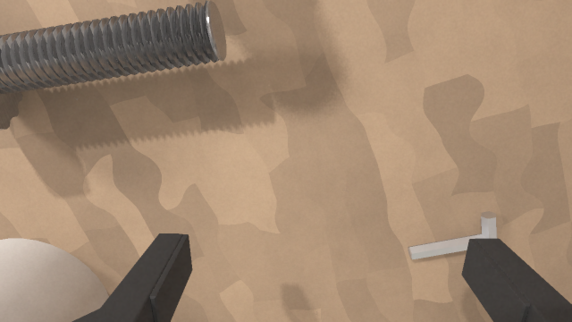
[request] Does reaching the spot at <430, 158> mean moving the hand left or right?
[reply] Right.
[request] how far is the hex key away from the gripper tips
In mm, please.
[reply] 93 mm.
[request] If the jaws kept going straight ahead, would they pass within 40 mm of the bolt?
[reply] No.
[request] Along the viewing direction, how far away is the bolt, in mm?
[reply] 112 mm.
